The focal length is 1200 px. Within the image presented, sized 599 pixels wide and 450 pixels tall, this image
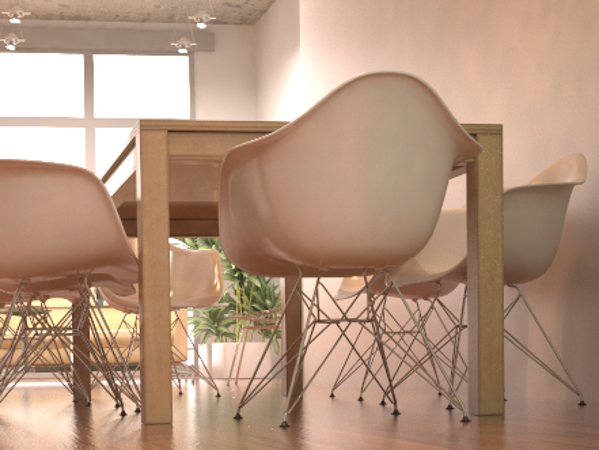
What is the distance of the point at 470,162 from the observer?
3510mm

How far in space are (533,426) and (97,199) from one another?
129 cm

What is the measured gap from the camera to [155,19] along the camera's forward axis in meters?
11.7

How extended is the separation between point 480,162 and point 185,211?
1798 mm

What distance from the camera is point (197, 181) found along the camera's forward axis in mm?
4198

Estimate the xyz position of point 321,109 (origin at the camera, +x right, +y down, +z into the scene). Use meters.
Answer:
(0.05, -0.28, 3.05)

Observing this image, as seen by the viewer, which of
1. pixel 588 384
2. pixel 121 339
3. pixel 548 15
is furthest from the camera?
pixel 121 339

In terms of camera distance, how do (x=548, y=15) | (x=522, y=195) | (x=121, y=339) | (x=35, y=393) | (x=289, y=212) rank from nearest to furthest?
(x=289, y=212) → (x=522, y=195) → (x=548, y=15) → (x=35, y=393) → (x=121, y=339)

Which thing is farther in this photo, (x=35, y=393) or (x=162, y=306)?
(x=35, y=393)

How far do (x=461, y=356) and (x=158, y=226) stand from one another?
206 centimetres

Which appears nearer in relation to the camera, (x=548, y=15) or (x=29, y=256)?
(x=29, y=256)

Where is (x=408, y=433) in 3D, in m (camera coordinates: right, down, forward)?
(0.24, 0.46, 2.68)

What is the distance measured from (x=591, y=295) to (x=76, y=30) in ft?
26.5

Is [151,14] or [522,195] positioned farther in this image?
[151,14]

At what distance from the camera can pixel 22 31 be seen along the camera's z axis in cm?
1142

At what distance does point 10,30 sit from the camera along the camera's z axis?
1139 cm

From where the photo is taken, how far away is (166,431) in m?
2.83

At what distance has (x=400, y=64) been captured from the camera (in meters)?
6.29

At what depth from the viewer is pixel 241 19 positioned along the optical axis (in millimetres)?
11893

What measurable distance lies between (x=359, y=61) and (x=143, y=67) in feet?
17.2

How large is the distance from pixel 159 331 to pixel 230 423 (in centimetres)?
31

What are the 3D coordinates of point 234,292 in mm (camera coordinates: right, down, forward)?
(-573, 596, 10687)

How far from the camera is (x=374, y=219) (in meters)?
3.10
